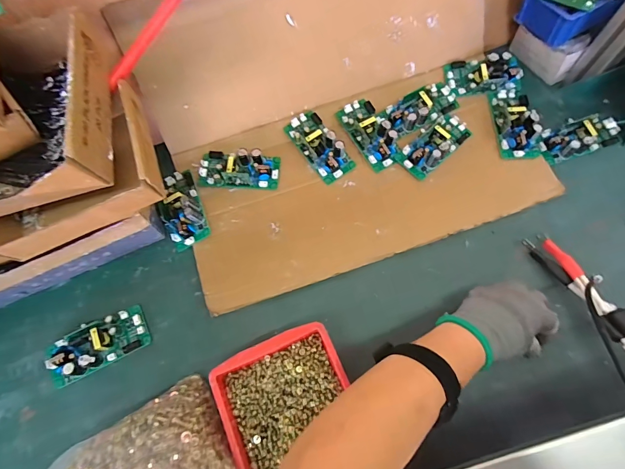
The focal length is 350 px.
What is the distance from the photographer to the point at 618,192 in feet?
1.610

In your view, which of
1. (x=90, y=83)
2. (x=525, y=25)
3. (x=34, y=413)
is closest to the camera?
(x=90, y=83)

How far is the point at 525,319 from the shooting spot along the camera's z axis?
0.357 metres

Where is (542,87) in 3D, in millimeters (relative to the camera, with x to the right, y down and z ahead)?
(370, -237, 569)

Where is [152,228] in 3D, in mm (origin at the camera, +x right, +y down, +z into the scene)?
(-212, -7, 467)

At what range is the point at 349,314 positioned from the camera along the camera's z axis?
0.450m

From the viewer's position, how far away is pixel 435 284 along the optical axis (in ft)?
1.517

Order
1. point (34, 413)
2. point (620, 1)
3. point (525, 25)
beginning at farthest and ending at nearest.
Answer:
point (525, 25) > point (620, 1) > point (34, 413)

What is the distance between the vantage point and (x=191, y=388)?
0.399 m

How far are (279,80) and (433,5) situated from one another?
0.813 ft

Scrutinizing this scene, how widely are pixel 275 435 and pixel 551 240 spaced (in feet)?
1.378

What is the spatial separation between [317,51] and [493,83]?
0.271m

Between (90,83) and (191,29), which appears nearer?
(90,83)

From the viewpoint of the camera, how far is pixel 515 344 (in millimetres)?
348

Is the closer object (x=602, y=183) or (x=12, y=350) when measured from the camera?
(x=12, y=350)

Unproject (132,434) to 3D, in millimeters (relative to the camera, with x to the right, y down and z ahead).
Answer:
(-172, 191, 338)

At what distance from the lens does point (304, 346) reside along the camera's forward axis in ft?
1.288

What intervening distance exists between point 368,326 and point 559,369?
0.733 ft

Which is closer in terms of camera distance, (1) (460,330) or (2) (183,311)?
(1) (460,330)

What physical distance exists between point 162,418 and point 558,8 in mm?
710

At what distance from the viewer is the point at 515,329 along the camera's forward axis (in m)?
0.352

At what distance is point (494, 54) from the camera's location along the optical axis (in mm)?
537

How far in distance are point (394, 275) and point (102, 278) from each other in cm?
39.0
